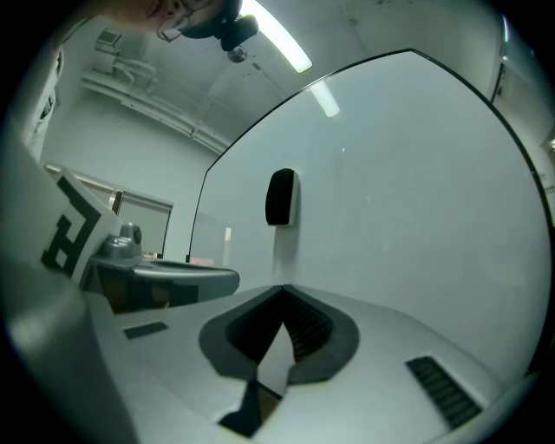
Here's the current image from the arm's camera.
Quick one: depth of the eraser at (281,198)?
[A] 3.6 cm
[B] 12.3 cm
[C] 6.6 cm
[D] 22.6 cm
D
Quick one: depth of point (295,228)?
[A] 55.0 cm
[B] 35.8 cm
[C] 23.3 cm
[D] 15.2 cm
C
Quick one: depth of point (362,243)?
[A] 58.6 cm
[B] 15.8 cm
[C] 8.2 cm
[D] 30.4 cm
B
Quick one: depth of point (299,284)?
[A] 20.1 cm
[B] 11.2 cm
A
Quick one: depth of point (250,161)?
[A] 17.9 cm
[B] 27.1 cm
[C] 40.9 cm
C
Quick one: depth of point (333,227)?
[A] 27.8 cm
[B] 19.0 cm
B
